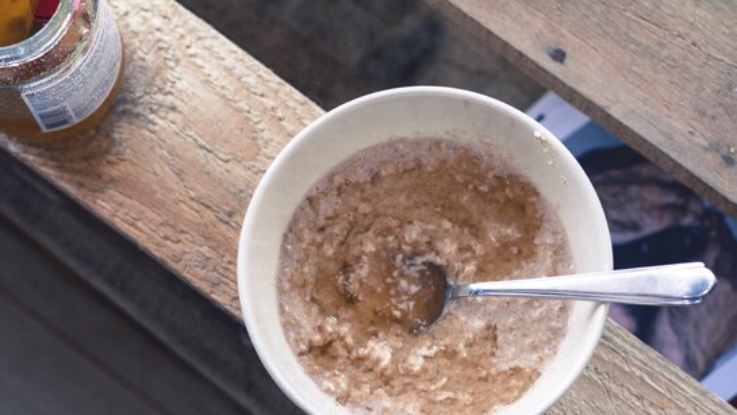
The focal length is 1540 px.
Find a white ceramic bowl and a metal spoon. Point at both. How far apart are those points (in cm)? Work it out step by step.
White ceramic bowl: at (384, 127), depth: about 65.8 cm
Metal spoon: at (572, 287), depth: about 60.9 cm
Offset in the image plane: about 9.9 cm
Depth offset = 65.8 - 60.9 = 4.9 cm
Total distance = sqrt(offset in the image plane^2 + depth offset^2) = sqrt(9.9^2 + 4.9^2) = 11.0 cm
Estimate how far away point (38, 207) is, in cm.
81.5
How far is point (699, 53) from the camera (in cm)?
67.5
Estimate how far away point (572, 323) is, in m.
0.63
